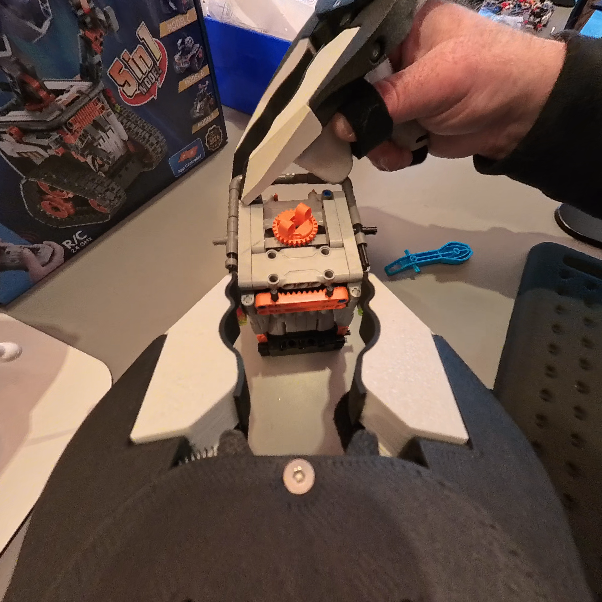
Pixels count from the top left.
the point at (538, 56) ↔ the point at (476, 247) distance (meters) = 0.18
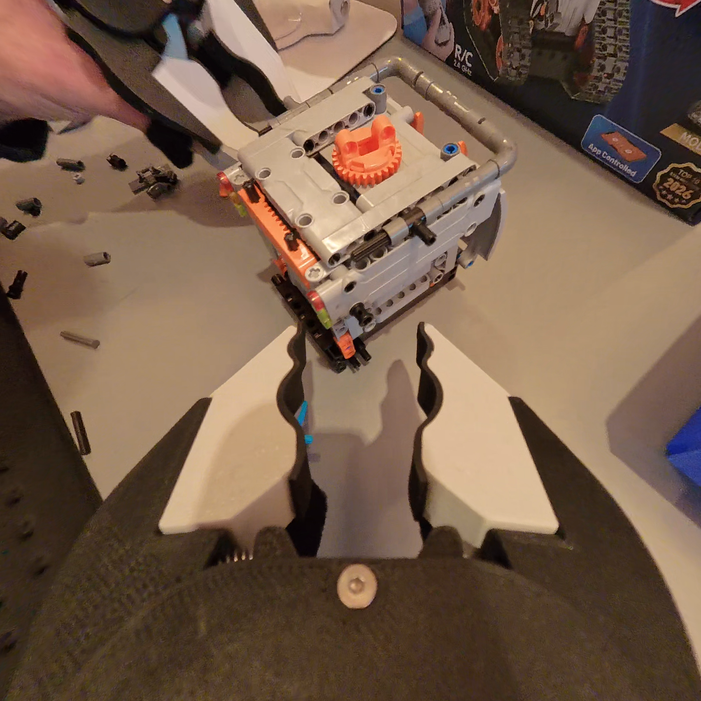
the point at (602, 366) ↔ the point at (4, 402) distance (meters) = 0.37
